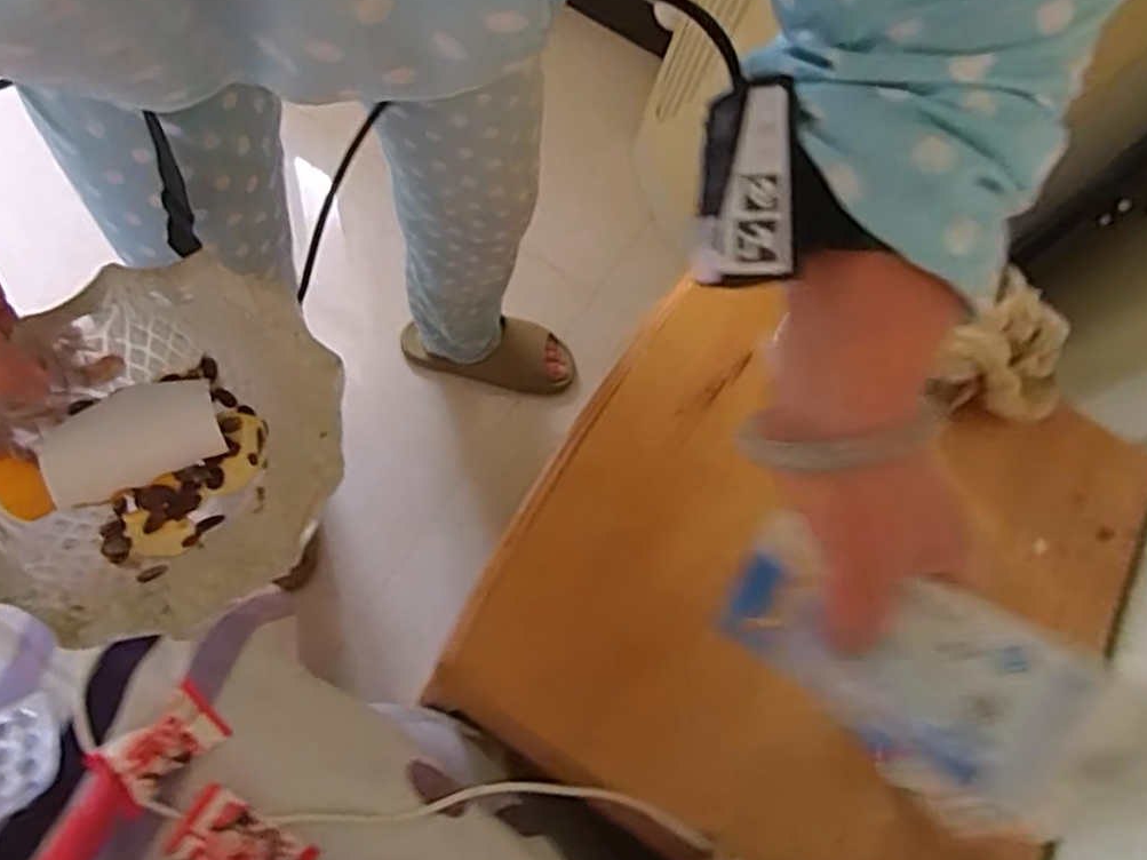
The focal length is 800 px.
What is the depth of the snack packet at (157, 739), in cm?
42.6
